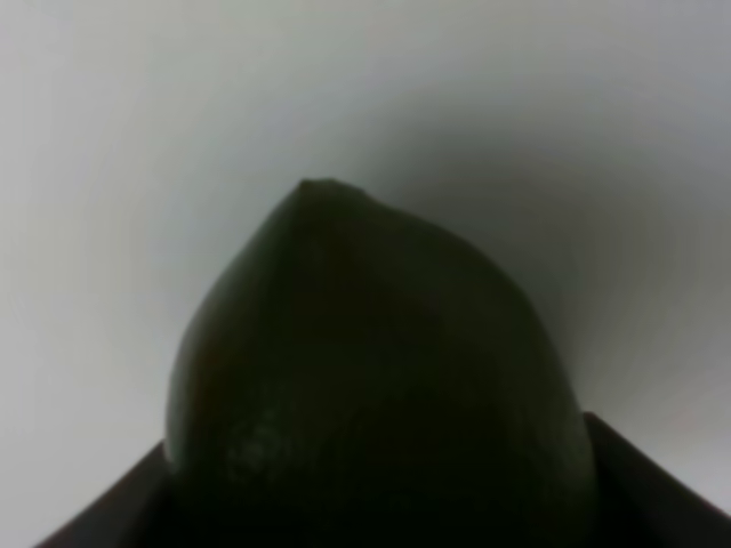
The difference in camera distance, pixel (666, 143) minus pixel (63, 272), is -3 centimetres.
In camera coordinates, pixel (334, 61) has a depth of 11 centimetres.
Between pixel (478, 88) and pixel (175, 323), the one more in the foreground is pixel (478, 88).
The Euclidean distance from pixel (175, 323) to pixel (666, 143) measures 10 centimetres.
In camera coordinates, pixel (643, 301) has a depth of 13 centimetres.
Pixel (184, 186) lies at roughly 12 centimetres from the camera.
